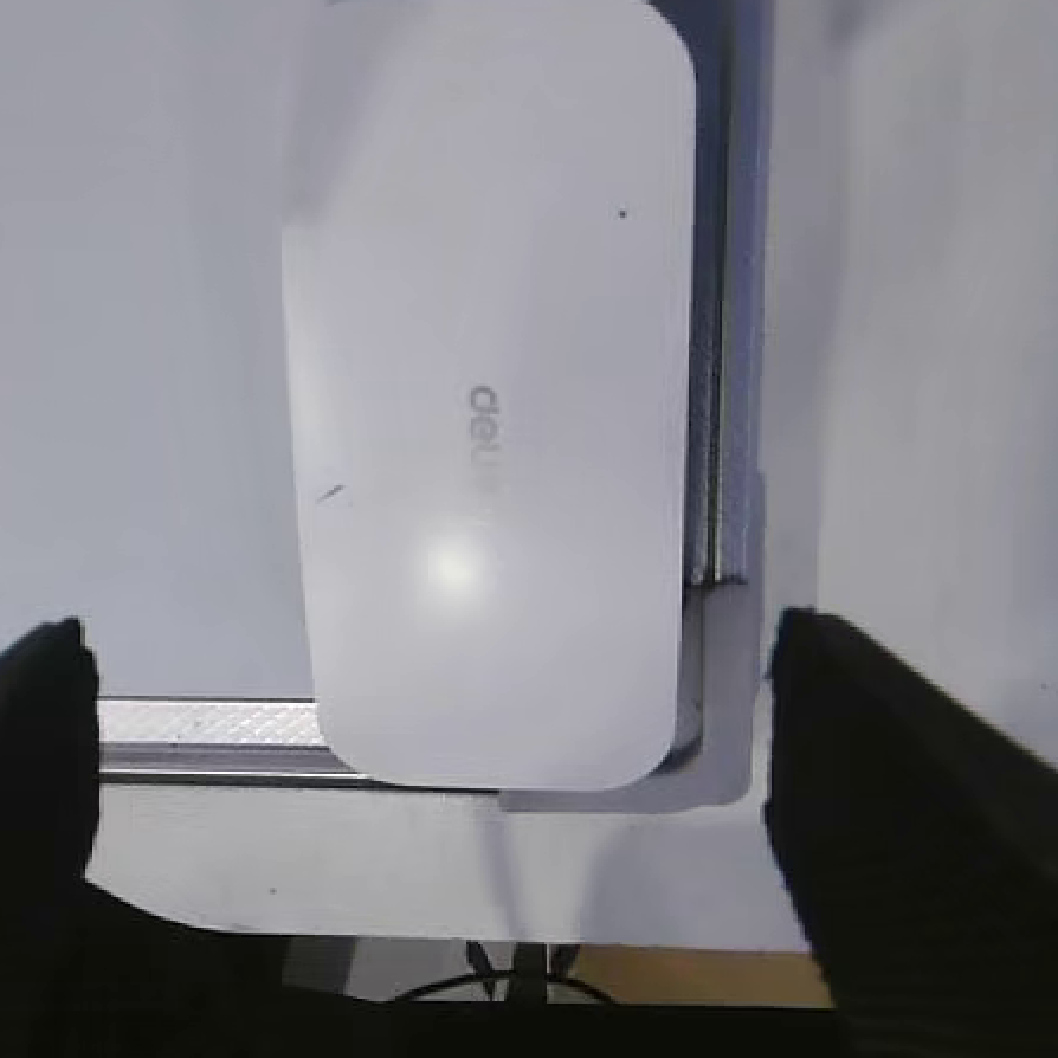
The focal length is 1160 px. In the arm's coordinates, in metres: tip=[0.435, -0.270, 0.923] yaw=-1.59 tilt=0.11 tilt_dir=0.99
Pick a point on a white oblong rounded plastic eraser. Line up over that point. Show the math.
White oblong rounded plastic eraser: pixel (493, 384)
Where the gripper would land: (458, 459)
Offset right in the image ≈ 0.005 m
Offset up in the image ≈ 0.012 m
Image right, in the arm's axes = (cos(yaw), sin(yaw)) = (cos(-1.59), sin(-1.59)) = (-0.019, -1.000)
Image up, in the arm's axes = (-sin(yaw), cos(yaw)) = (1.000, -0.019)
Move = offset right × image right + offset up × image up = 0.005 × (-0.019, -1.000) + 0.012 × (1.000, -0.019) = (0.012, -0.005) m
Goal = tip + move = (0.435, -0.270) + (0.012, -0.005) = (0.447, -0.275) m
Length of the move = √(0.012² + (-0.005)²) = 0.013 m
Lined up to begin with (within 0.02 m)? 0.013 < 0.02, so yes
